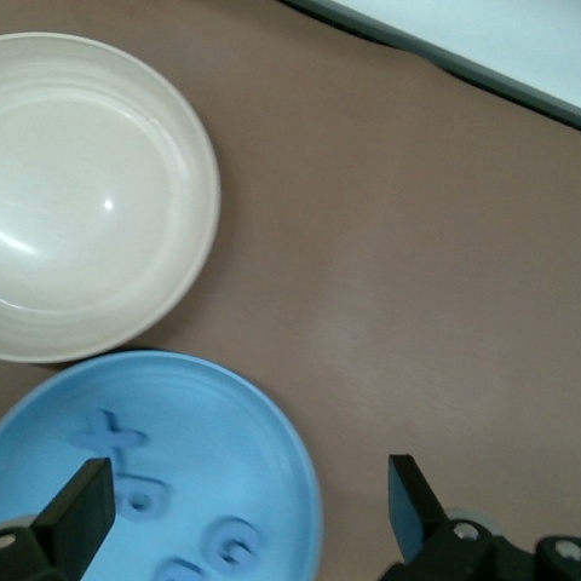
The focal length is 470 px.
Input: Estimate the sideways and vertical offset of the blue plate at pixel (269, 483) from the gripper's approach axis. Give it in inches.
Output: right 0.2 in, down 2.9 in
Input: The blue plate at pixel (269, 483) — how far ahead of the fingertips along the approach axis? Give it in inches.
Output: 4.7 in
